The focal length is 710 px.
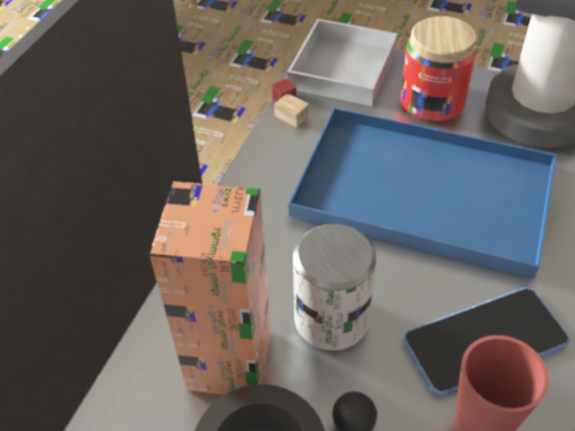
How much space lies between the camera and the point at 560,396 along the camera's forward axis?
65.6 cm

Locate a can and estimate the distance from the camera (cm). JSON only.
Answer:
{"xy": [333, 285], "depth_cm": 60.9}

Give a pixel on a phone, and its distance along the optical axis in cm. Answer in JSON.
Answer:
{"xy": [474, 322], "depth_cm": 69.9}

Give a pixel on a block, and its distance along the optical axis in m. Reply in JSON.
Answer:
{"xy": [291, 110], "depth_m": 0.892}

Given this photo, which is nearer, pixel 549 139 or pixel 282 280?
pixel 282 280

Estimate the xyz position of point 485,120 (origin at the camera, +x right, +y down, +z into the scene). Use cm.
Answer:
(25.2, -12.1, 90.3)

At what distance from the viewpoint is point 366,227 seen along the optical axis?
77.4cm

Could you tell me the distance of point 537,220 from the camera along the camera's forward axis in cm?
78.9

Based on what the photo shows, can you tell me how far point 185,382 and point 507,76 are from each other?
22.00 inches

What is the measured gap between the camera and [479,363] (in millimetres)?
600

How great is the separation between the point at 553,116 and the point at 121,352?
0.567 metres

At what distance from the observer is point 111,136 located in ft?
3.414

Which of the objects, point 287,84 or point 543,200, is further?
point 287,84

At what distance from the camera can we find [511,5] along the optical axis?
242.8cm

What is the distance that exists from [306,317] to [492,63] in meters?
1.776

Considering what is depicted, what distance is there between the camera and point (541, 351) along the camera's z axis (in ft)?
2.221

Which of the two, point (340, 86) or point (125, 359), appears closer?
point (125, 359)

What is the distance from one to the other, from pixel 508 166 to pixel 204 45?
1646 millimetres

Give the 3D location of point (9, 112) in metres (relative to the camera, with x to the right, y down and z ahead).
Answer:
(-0.321, -0.119, 0.814)

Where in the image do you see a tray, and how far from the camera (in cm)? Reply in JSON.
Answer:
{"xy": [342, 61], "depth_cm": 98.4}

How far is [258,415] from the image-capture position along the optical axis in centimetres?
62.3
